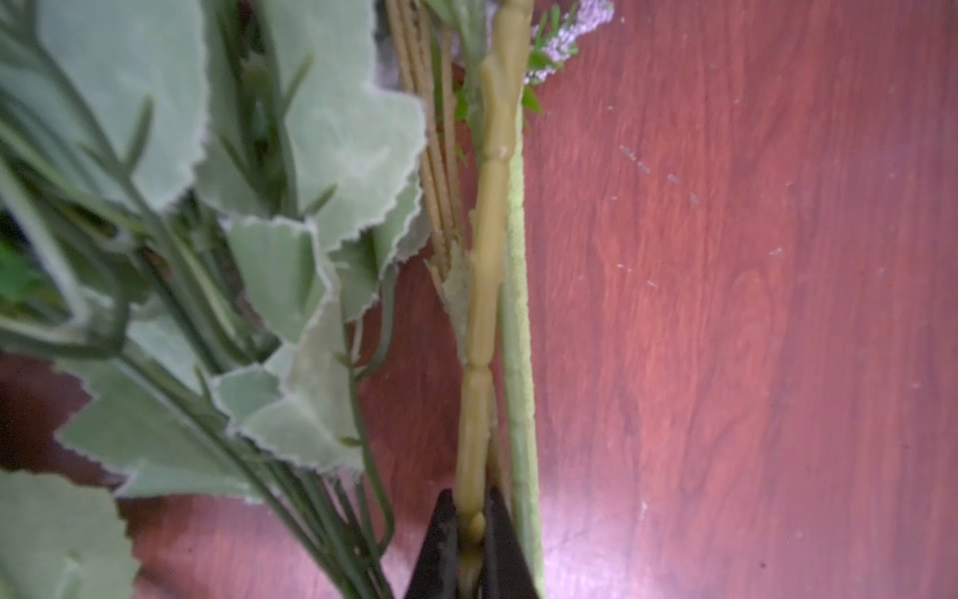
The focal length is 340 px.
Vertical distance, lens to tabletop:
10.9 centimeters
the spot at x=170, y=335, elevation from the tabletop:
4.2 centimeters
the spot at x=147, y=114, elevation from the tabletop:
5.9 centimeters
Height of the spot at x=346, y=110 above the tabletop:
5.5 centimeters
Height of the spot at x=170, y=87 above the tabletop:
6.0 centimeters
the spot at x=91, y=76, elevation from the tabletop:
6.0 centimeters
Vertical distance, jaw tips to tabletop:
1.5 centimeters
